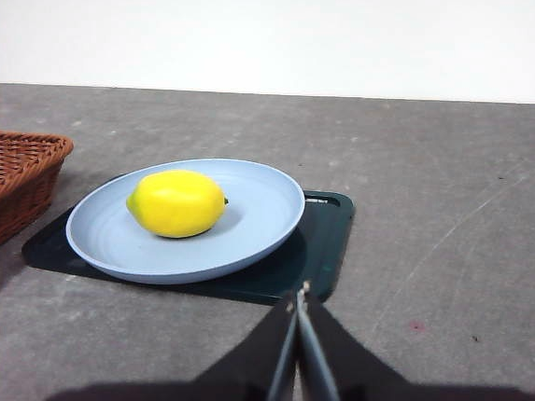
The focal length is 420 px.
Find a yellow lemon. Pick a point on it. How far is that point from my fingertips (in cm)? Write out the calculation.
Where the fingertips would meet: at (301, 321), depth ≈ 12.3 cm
Yellow lemon: at (176, 202), depth ≈ 33.4 cm
Forward = object depth − fingertip depth = 33.4 − 12.3 = 21.1 cm
Right of the fingertips ≈ -9.7 cm
Down from the fingertips ≈ -4.4 cm
Straight-line distance = √(forward² + right² + down²) = √(21.1² + (-9.7)² + (-4.4)²) = 23.6 cm
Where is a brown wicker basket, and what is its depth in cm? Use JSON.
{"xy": [20, 170], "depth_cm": 35.9}
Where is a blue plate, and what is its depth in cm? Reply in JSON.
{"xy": [263, 208], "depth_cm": 39.5}
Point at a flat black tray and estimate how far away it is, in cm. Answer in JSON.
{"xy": [318, 251], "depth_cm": 35.1}
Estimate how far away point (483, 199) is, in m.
0.426
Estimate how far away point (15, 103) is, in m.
0.736
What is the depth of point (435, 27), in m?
0.655
